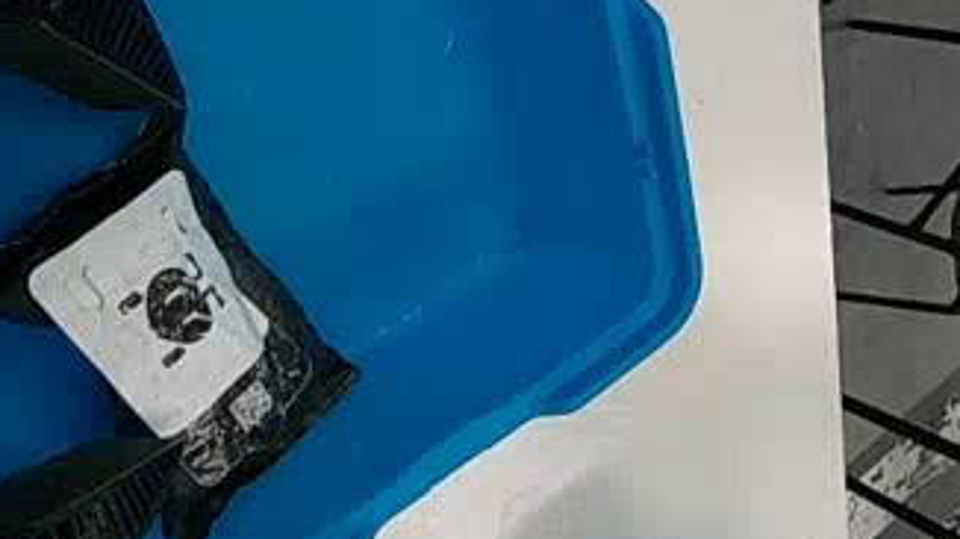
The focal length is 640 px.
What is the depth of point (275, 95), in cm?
22.4
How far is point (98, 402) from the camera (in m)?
0.215
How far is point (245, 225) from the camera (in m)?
0.232
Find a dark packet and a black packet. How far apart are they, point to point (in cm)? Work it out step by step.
Dark packet: at (131, 269), depth ≈ 17.5 cm
Black packet: at (301, 372), depth ≈ 22.7 cm
Gap across the image ≈ 5.3 cm
Depth gap = 22.7 - 17.5 = 5.2 cm
Distance = sqrt(gap across the image^2 + depth gap^2) = sqrt(5.3^2 + 5.2^2) = 7.4 cm
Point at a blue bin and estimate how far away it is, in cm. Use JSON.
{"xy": [425, 63], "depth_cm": 24.9}
